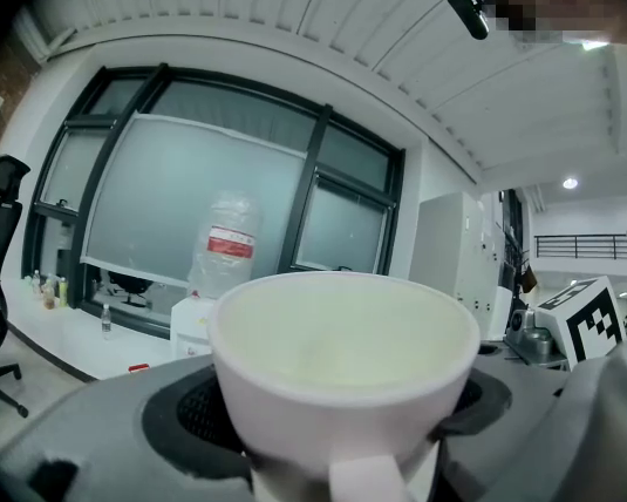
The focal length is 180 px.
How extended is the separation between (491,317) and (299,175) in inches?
79.14

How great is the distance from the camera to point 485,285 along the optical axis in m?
0.964

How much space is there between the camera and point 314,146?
1297mm

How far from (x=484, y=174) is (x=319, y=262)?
2392 millimetres

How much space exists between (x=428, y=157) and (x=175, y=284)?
2331 mm

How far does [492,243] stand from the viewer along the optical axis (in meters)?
1.022

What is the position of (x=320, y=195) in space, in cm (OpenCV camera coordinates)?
(5.1, -44.4, 138.5)

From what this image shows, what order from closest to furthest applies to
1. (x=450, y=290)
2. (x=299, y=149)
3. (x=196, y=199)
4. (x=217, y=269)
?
(x=217, y=269) → (x=450, y=290) → (x=196, y=199) → (x=299, y=149)

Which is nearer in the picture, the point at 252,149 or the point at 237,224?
the point at 237,224

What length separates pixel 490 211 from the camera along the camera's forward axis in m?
1.780

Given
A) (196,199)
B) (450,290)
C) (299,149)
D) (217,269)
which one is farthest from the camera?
(299,149)

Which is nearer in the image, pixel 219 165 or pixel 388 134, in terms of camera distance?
pixel 219 165

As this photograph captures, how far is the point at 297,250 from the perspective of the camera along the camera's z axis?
4.132 feet

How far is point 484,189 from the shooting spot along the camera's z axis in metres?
1.592

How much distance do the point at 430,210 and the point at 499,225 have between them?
2091mm

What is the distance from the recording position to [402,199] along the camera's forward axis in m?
1.499

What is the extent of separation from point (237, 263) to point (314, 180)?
0.910 metres

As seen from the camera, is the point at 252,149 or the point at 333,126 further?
the point at 333,126

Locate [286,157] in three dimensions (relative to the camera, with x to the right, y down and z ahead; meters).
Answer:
(-0.218, -0.720, 1.302)

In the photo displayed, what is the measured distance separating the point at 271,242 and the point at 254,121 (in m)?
1.018

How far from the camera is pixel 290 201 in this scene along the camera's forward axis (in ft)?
4.267

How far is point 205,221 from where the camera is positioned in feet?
2.124

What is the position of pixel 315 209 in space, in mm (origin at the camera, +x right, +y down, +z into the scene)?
(15, -326, 1372)
